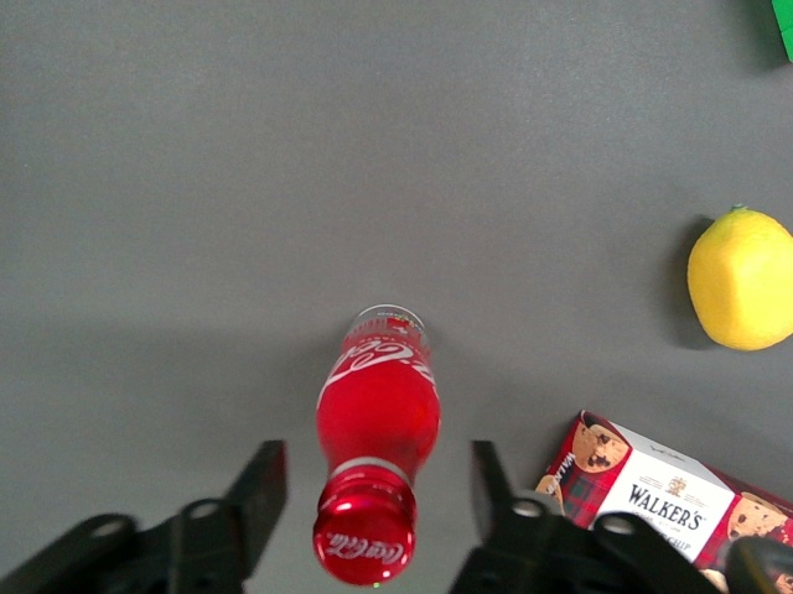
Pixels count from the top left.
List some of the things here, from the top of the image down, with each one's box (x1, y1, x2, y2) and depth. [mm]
1. yellow lemon: [688, 205, 793, 350], 262 mm
2. red coca-cola bottle: [313, 306, 440, 585], 182 mm
3. red cookie box: [537, 411, 793, 592], 289 mm

